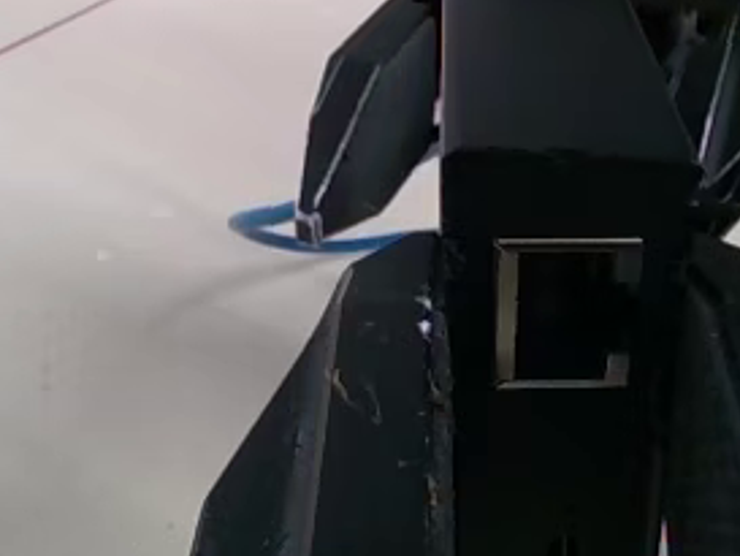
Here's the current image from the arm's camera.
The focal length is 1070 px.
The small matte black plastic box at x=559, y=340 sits 9 cm from the camera.
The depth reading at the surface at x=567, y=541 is 10 cm.
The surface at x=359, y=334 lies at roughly 8 cm from the camera.
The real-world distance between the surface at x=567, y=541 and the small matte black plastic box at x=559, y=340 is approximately 2 cm.
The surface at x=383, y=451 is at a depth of 7 cm.
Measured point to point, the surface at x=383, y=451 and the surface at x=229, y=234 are 30 cm apart.
